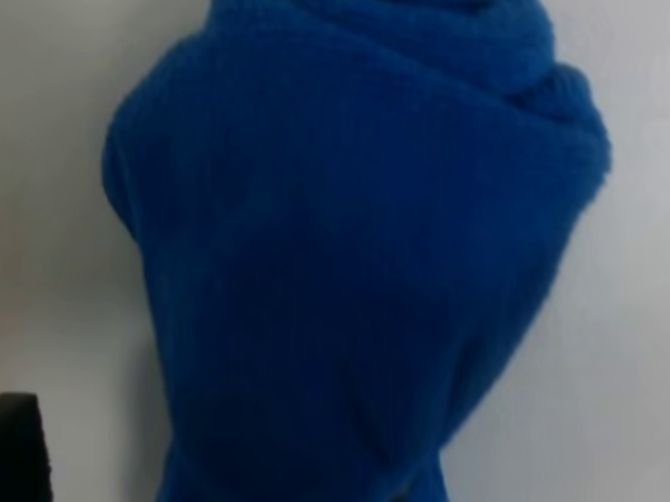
(1) What is the distance between the camera and point [46, 116] in inches? Reply in plain English.
Solution: It's about 5.7 inches away.
(2) Out of point [1, 205] and the blue cloth near [351, 272], which one is the farther away? Reply in plain English.
Solution: point [1, 205]
(3) I'd like the distance from the camera to point [228, 446]. Answer in inches. Reply in plain English.
Solution: That's 4.3 inches.
